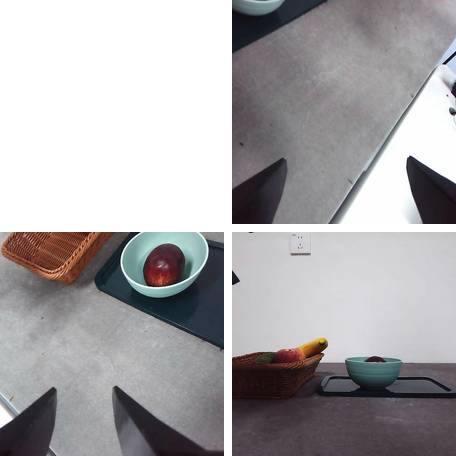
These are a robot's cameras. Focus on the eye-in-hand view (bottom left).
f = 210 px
In which lateral direction, left or right, does the teal bowl at pixel (131,259) sit relative to the gripper?
right
How big is the sideways gap from the hand to the dark tray at pixel (192,311), and which way? (in cm)
right: 16.2
How far are the gripper fingertips from the dark maroon plum at pixel (164,265)? (in cm) Digits only.
25.0
What vertical correction in the tool frame aligns the tool tip with the dark tray at pixel (192,311)? (in cm)
up: 0.2
How far does the TCP still need to travel forward to reach the level of the teal bowl at pixel (131,259)? (in cm) Digits only.
26.4
Self-check: in my camera frame, up or down to aim at the teal bowl at pixel (131,259)?
up
After a 10 cm push forward along its pointing axis, is the end effector still shy of the dark tray at pixel (192,311)?
yep
